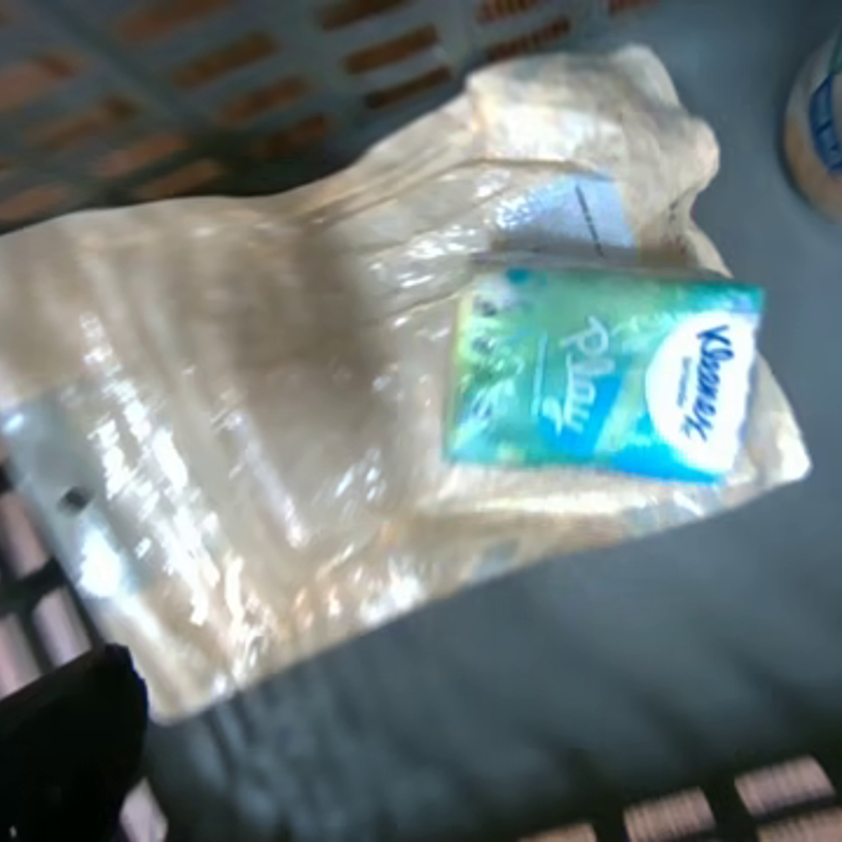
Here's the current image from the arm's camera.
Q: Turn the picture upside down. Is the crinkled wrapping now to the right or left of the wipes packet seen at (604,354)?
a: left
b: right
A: b
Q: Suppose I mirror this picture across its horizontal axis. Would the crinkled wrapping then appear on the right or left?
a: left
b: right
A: a
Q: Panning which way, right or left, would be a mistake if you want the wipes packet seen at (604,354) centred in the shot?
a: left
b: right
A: a
